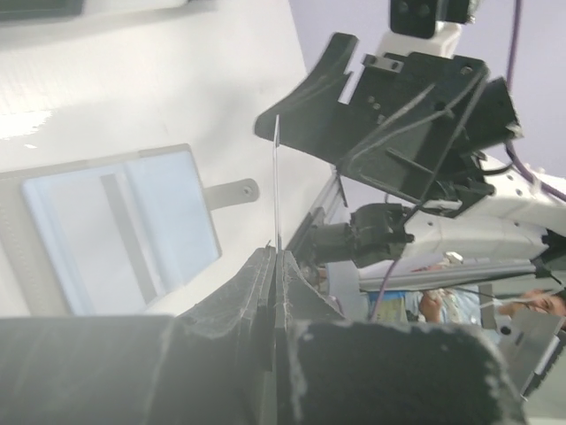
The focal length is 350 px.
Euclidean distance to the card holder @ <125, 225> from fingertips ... 12.4 cm
